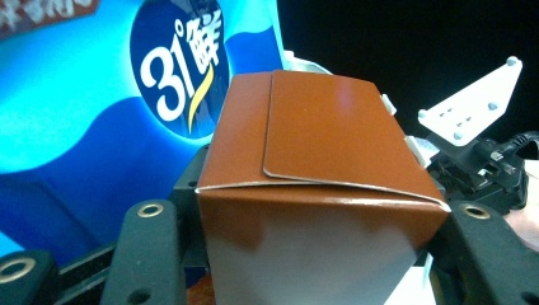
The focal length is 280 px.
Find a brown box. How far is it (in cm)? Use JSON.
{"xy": [324, 210], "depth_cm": 6.4}
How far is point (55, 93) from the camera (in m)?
0.070
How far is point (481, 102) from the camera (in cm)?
20.8
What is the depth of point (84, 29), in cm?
7.3
